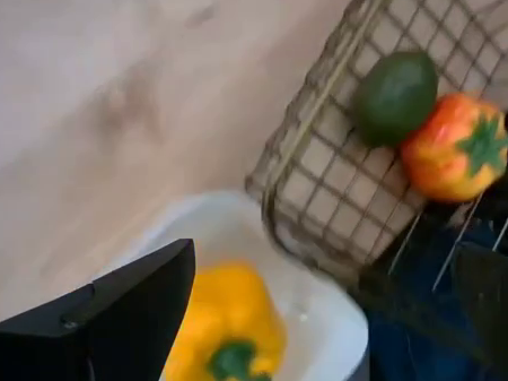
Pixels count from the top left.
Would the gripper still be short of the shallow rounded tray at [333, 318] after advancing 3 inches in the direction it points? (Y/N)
Y.
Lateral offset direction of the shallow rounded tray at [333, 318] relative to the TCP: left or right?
I'm going with right.
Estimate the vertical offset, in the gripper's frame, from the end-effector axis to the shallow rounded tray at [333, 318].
It's 5.8 inches down.
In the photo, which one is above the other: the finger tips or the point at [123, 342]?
In the photo, the finger tips are above the point at [123, 342].
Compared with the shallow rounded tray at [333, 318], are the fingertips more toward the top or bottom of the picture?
The fingertips are closer to the top edge than the shallow rounded tray at [333, 318].
